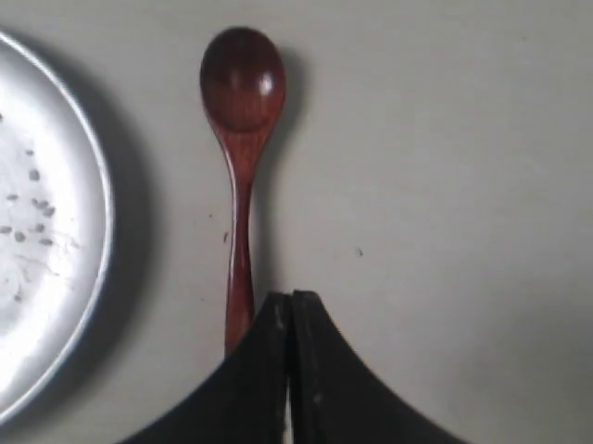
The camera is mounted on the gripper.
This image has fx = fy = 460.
Relative to the hand, does the plate near 56,212 fall on the left or right?

Left

Along the hand's own axes, what displacement gets it to the spoon near 242,71? Roughly is fine.

Left: 2 cm, up: 6 cm, forward: 12 cm

How far ahead of the fingertips is the plate near 56,212, measured along the gripper's pointing direction? Roughly is fine.

9 cm

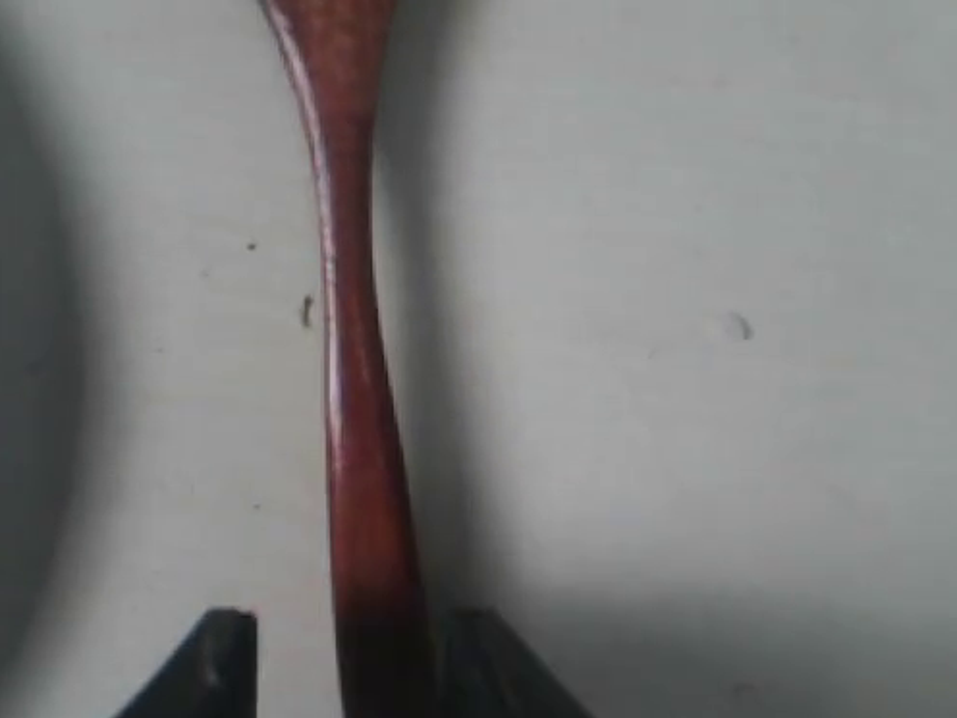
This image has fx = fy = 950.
Along the hand's own axes, what displacement gets it to the spoon near 330,39? Roughly is fine.

Left: 0 cm, up: 8 cm, forward: 4 cm

